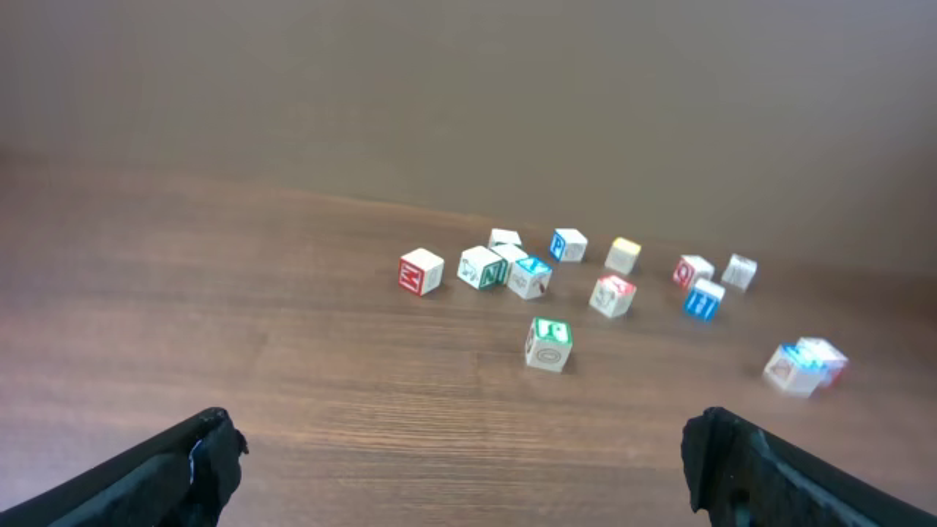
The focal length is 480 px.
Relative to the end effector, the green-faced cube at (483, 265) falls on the right.
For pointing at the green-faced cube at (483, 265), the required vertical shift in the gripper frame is down.
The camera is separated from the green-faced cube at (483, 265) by 18.2 inches.
